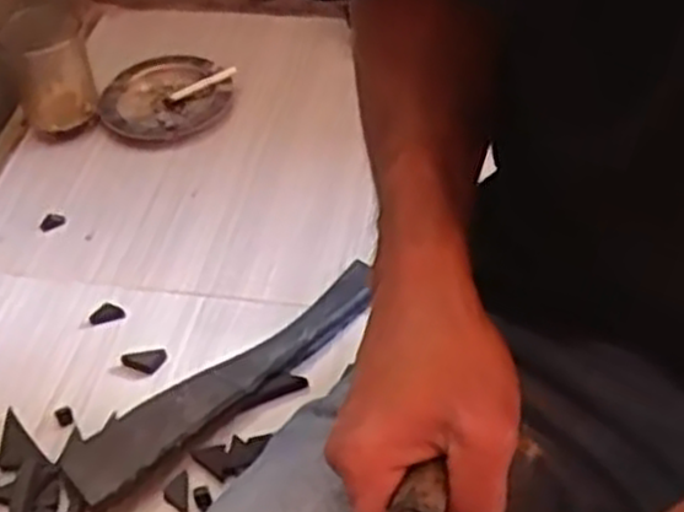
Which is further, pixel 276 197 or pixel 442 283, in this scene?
pixel 276 197

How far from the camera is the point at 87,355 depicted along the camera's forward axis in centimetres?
63.6

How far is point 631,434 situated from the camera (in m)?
0.403

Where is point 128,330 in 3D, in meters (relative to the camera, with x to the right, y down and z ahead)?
(-0.150, 0.053, 0.648)

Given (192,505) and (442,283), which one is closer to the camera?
(442,283)

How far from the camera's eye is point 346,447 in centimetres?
34.5

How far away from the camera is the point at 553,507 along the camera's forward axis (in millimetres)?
401

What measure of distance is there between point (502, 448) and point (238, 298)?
357mm

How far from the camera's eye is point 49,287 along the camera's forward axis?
68.1 cm

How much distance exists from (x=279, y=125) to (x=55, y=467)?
35.5cm

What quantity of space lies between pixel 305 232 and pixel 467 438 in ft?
1.266

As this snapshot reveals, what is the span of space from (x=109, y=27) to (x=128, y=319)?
0.382 metres

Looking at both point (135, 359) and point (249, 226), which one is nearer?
point (135, 359)

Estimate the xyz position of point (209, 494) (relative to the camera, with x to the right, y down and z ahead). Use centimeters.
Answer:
(-8.0, 14.3, 55.7)

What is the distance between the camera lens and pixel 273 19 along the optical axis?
0.899 meters

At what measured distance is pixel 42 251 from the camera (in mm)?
708

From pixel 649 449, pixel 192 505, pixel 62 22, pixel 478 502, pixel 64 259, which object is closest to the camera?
pixel 478 502

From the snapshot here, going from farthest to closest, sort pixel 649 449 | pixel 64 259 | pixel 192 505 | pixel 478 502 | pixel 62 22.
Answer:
1. pixel 62 22
2. pixel 64 259
3. pixel 192 505
4. pixel 649 449
5. pixel 478 502

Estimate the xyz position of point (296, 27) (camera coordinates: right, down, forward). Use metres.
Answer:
(-0.044, -0.220, 0.888)

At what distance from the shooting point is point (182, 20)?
2.989 ft

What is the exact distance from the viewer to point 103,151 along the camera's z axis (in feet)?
2.571

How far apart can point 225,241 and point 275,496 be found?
0.329 metres

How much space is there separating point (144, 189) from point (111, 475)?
0.909 ft
